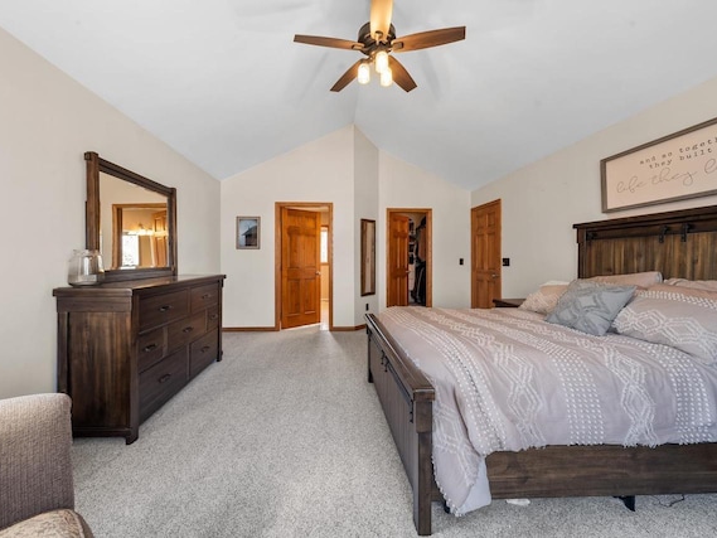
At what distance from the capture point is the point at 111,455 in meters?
1.80

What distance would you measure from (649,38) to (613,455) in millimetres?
2387

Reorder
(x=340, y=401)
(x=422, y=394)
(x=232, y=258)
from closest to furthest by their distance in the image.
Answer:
(x=422, y=394)
(x=340, y=401)
(x=232, y=258)

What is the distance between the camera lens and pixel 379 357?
2316 millimetres

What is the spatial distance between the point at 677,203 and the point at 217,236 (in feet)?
16.4

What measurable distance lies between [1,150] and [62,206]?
45 centimetres

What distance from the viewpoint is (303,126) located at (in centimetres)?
438

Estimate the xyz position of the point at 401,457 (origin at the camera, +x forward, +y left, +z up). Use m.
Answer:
(1.74, -0.22, -1.02)

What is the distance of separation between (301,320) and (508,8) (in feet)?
15.1

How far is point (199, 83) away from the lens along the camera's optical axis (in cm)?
268

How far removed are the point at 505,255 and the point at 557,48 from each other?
2.61m

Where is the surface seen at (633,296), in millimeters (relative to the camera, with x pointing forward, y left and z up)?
(2036, -1673, -170)

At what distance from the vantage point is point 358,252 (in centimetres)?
509

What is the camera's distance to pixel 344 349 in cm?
403

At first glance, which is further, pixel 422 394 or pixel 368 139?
pixel 368 139

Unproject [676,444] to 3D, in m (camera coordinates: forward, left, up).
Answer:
(1.45, -1.37, -0.76)

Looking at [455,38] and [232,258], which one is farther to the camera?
[232,258]

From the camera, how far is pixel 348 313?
199 inches

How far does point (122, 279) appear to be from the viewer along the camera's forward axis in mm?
2535

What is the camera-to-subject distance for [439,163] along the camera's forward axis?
5013 millimetres

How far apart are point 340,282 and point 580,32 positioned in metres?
3.80

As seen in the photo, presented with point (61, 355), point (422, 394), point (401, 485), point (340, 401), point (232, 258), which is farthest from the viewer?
point (232, 258)

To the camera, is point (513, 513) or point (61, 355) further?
point (61, 355)
